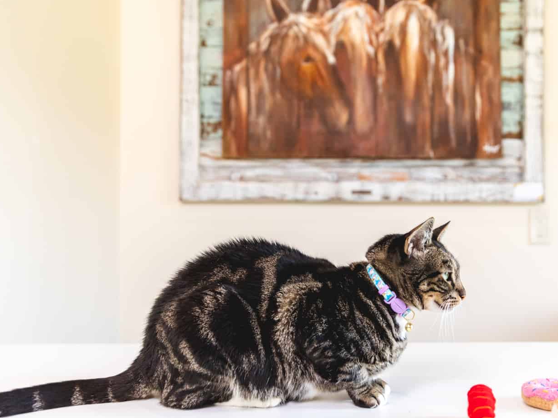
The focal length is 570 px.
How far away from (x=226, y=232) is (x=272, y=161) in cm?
31

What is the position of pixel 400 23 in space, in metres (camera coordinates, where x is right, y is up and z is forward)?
(0.45, 0.68, 2.06)

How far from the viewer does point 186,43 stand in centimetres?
214

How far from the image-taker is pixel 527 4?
2.00 m

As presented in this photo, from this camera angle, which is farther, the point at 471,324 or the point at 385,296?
the point at 471,324

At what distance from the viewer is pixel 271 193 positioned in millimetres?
2073

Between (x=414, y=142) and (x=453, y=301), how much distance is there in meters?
1.29

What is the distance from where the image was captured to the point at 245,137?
210 cm

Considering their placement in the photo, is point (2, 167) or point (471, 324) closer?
point (2, 167)

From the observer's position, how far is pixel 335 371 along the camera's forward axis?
789 mm

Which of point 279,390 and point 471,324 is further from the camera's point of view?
point 471,324

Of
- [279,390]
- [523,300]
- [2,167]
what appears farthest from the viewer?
[523,300]

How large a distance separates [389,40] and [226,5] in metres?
0.61

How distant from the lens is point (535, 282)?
1991 mm

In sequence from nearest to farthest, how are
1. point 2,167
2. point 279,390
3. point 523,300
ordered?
point 279,390 → point 2,167 → point 523,300

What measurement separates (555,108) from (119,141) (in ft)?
5.29

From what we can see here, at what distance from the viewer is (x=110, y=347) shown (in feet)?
4.09

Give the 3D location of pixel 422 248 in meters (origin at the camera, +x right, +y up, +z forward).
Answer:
(0.22, -0.06, 0.84)

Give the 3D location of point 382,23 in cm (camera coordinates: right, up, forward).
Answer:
(38, 68, 207)

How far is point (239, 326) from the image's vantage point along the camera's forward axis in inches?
32.0

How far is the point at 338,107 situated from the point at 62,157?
931mm

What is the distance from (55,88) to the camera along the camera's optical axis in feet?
5.58

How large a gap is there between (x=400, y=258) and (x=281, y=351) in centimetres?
22
